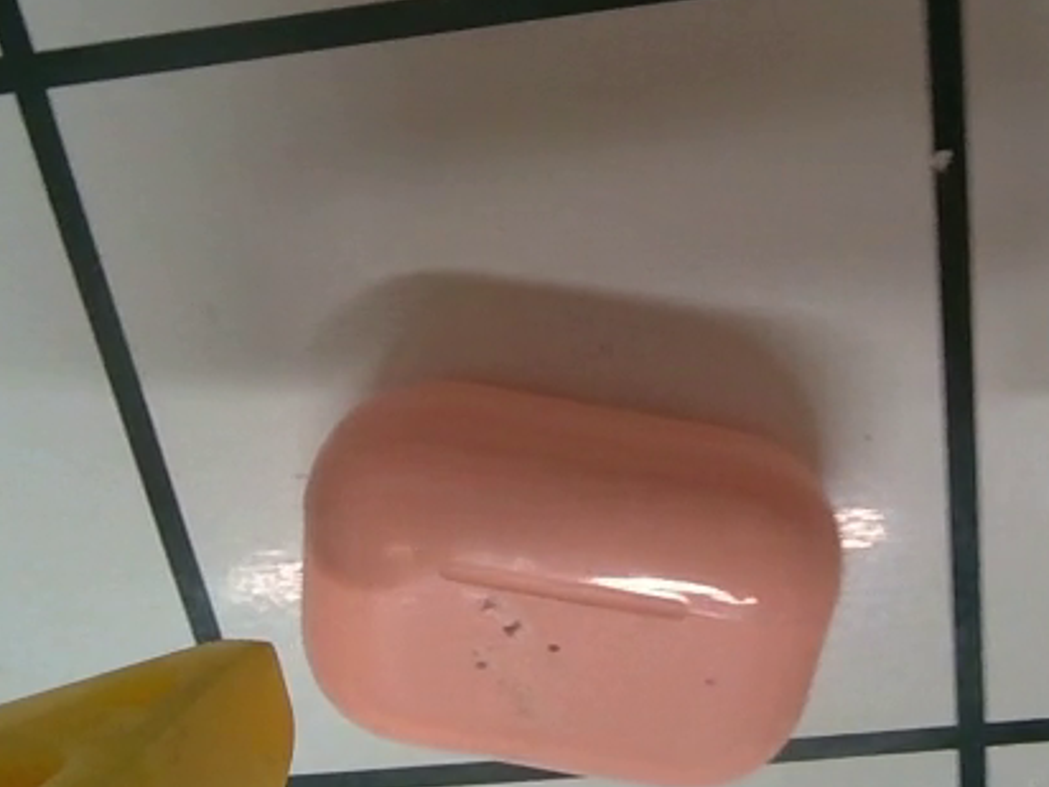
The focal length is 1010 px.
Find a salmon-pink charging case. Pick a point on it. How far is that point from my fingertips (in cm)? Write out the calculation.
Where the fingertips would meet: pixel (681, 687), depth: about 9.3 cm
Salmon-pink charging case: pixel (553, 584), depth: about 10.7 cm
Forward = object depth - fingertip depth = 10.7 - 9.3 = 1.4 cm
Right of the fingertips: about -1.3 cm
Down from the fingertips: about -0.6 cm
Total distance = sqrt(forward^2 + right^2 + down^2) = sqrt(1.4^2 + (-1.3)^2 + (-0.6)^2) = 2.0 cm
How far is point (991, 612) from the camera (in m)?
0.128
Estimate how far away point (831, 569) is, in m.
0.111
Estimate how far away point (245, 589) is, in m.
0.131
